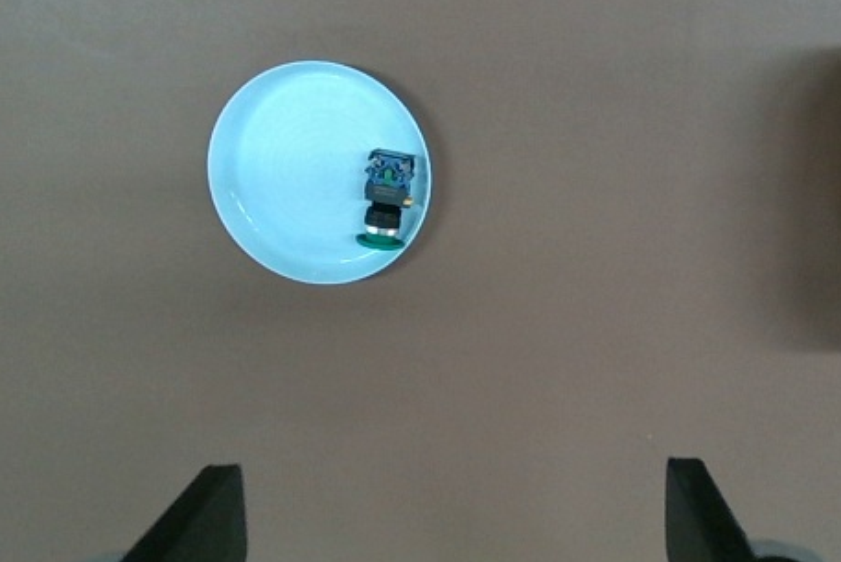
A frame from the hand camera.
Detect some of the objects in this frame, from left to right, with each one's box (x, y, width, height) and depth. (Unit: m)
- light blue plate: [208, 61, 224, 223]; 0.594 m
- small toy figure: [357, 149, 59, 102]; 0.569 m

